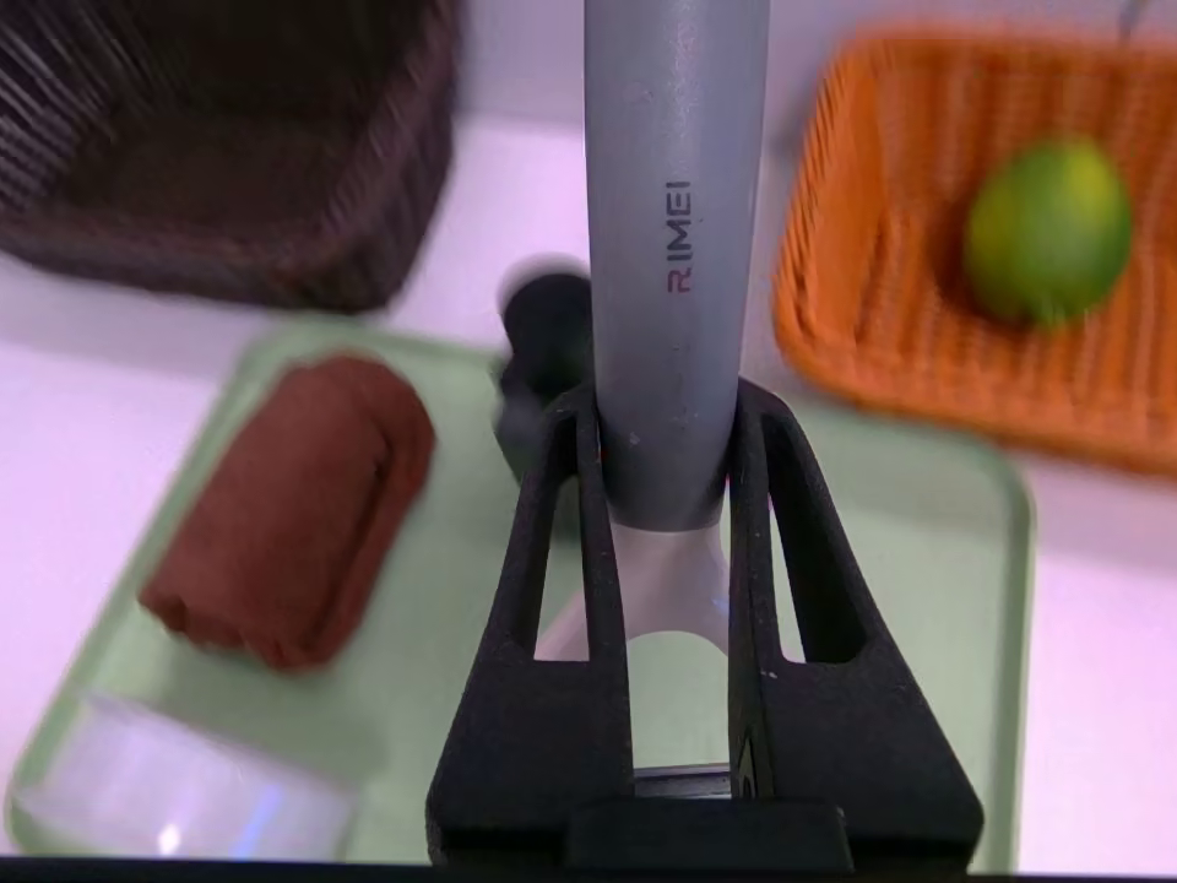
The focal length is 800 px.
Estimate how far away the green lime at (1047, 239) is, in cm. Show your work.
Actual span: about 8.0 cm
Edge pixels: (1047, 140), (1047, 328)
Span in pixels = 328 - 140 = 188 px
Distance from the camera = focal length * actual span / span in pixels = 800 * 8.0 / 188 = 34.0 cm
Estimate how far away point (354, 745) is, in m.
0.327
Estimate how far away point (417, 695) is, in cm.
33.4
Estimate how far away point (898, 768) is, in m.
0.076
